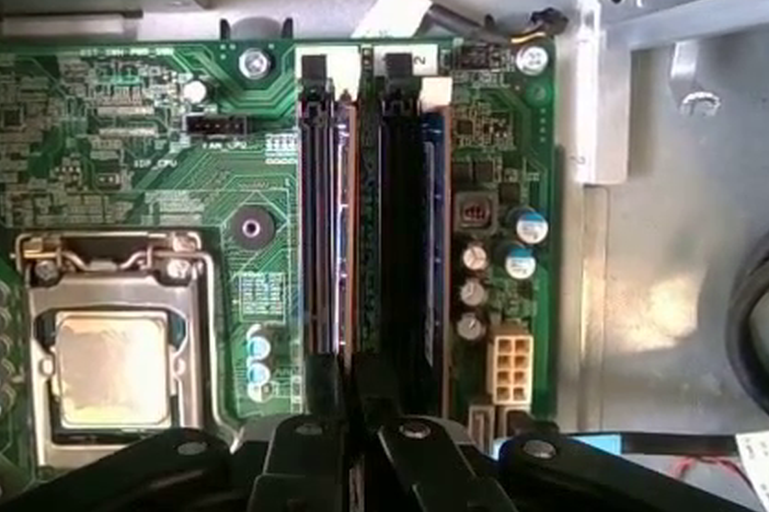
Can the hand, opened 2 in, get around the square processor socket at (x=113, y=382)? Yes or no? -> yes
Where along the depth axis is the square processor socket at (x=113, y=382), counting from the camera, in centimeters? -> 19.6 cm
